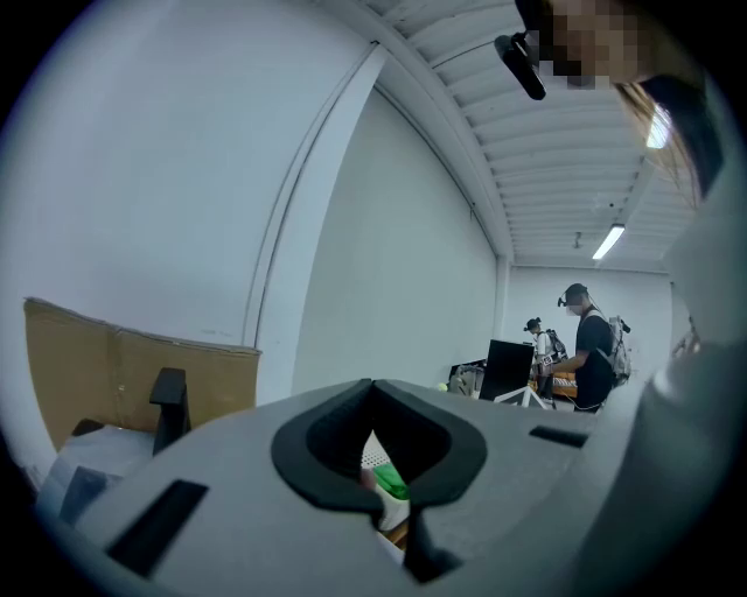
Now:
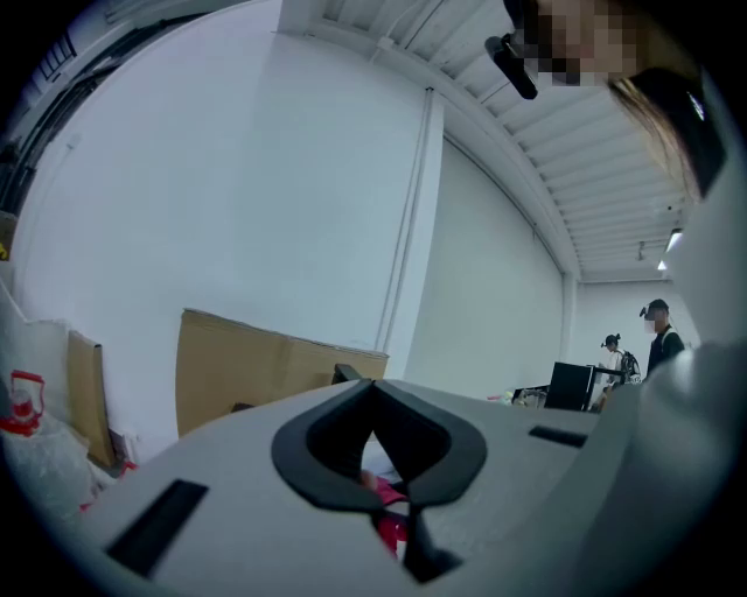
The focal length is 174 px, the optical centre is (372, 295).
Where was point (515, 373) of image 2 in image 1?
[449, 352]
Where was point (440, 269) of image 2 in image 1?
[357, 236]
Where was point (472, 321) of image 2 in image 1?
[398, 299]
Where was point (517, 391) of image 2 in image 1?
[454, 367]
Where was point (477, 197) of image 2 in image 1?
[413, 163]
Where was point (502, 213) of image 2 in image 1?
[439, 187]
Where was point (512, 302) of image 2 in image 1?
[445, 280]
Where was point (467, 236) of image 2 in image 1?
[395, 201]
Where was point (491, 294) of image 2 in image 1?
[422, 270]
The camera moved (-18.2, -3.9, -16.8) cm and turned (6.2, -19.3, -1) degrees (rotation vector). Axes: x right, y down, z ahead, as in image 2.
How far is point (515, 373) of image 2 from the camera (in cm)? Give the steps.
In image 1: (449, 352)
Lens distortion: too large to triangulate
Depth ≈ 140.3 cm
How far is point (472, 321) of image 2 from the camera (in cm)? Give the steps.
In image 1: (398, 299)
Lens distortion: too large to triangulate
Depth ≈ 105.5 cm
